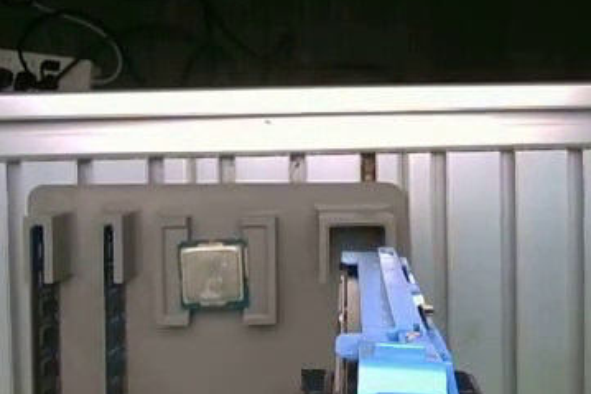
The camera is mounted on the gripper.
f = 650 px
viewer distance to the processor chip @ x=214, y=274:
14 inches
distance from camera to the disk @ x=399, y=376:
5 inches
d(the grey parts holder @ x=142, y=213, the disk @ x=399, y=376):
10 inches
